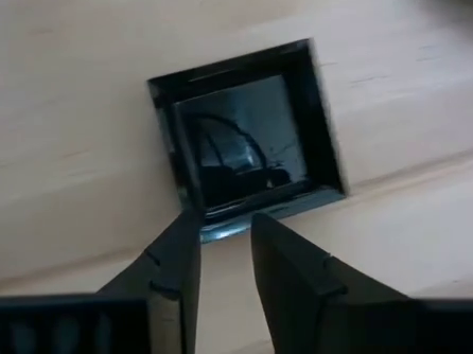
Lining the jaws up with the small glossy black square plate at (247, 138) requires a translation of 0.010 m right and 0.019 m up.
